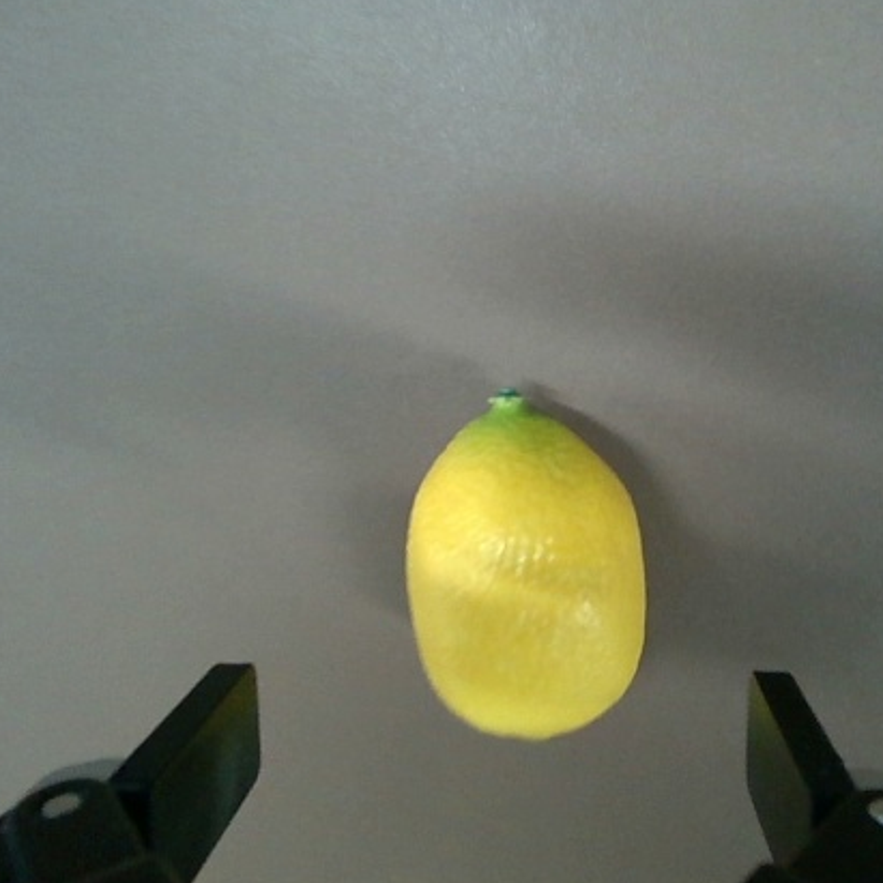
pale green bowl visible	No
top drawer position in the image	Not visible
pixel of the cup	Can't see any cup
